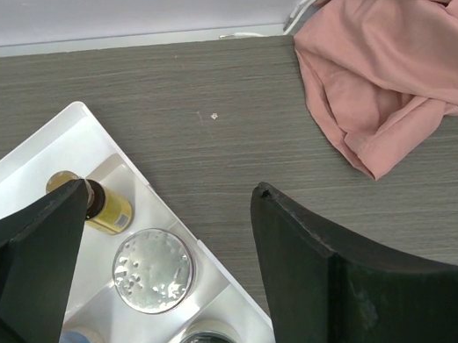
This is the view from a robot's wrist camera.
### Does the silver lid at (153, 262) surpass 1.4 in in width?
yes

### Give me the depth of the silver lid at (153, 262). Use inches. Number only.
10.4

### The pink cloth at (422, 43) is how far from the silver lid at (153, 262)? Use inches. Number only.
12.6

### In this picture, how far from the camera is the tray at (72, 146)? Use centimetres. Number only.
46.3

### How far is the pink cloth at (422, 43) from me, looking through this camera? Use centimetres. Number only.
35.7

